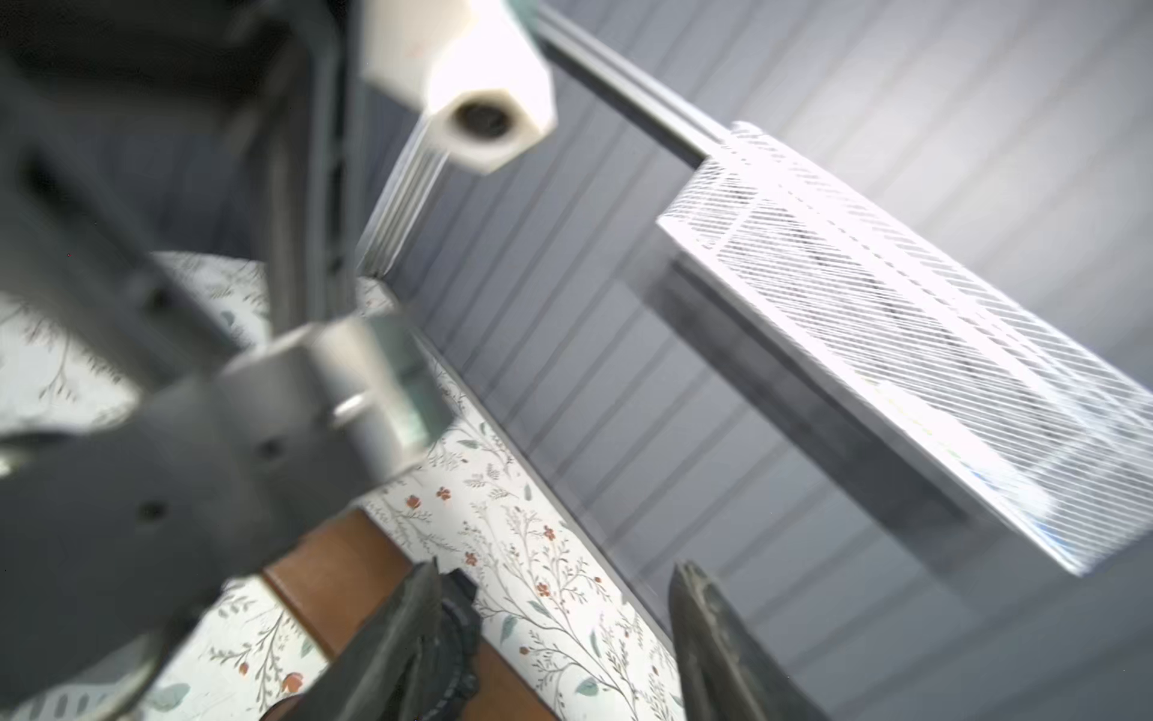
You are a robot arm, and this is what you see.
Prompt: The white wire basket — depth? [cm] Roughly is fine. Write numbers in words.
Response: Thirty-four centimetres

